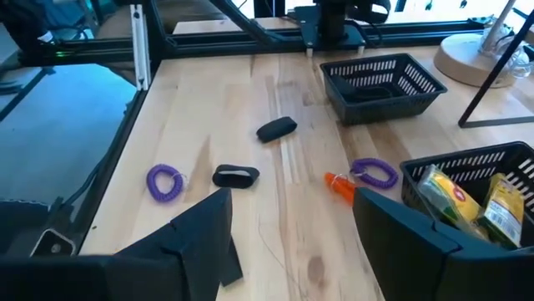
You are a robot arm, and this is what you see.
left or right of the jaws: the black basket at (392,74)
right

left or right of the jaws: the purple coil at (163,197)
left

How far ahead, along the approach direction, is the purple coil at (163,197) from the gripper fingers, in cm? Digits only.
18.7

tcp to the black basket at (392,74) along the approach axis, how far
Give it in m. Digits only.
0.386

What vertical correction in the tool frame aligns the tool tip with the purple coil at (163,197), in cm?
down 11.1

